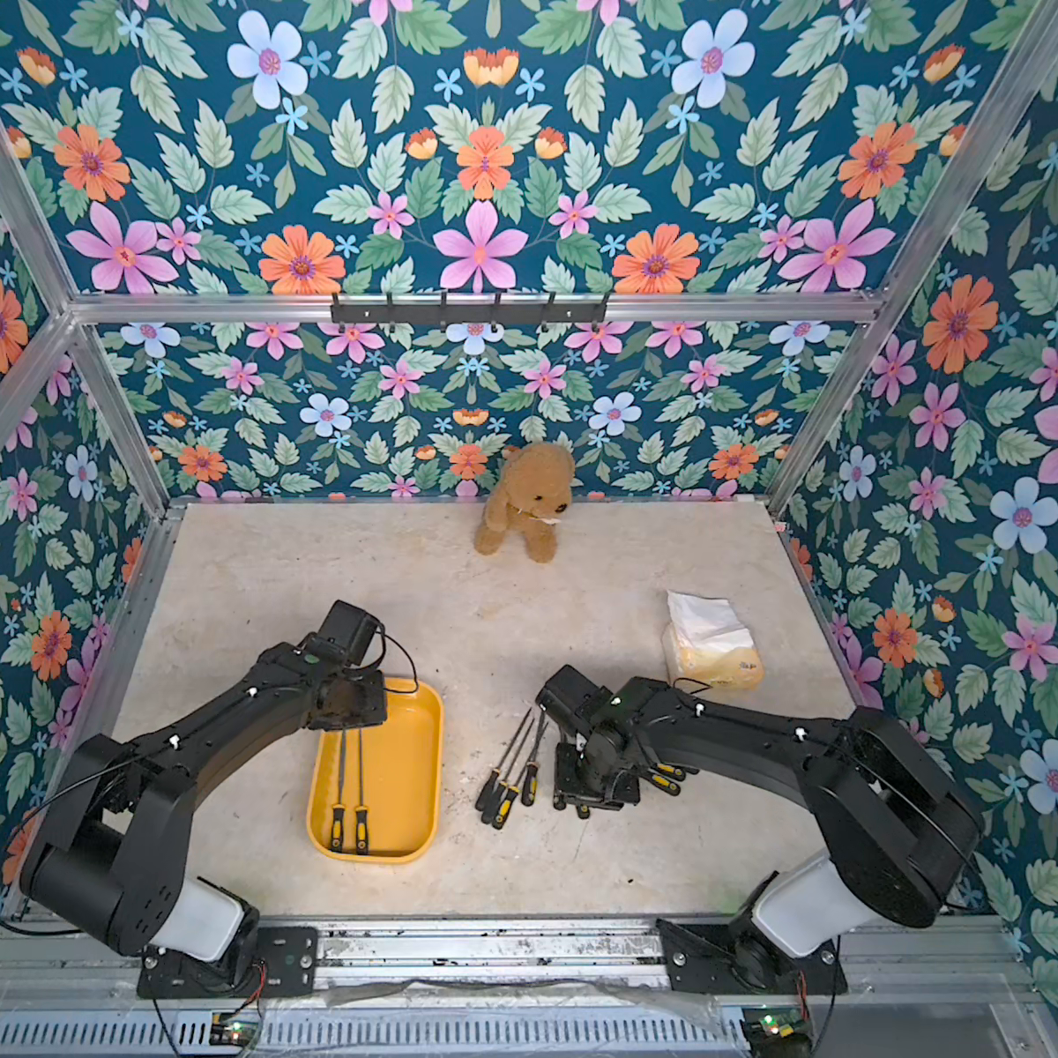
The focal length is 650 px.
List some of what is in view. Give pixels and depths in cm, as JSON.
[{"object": "brown teddy bear", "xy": [531, 496], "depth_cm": 101.8}, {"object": "white ventilation grille", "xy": [7, 1034], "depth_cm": 71.4}]
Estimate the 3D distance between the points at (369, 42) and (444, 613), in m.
0.759
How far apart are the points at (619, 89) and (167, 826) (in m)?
0.885
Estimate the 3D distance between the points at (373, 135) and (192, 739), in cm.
72.2
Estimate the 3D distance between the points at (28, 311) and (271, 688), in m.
0.687
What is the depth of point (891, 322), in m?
0.957
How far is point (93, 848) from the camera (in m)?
0.443
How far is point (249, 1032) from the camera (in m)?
0.720
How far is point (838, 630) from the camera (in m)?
1.094
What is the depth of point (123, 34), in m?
0.714
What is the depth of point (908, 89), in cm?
75.7
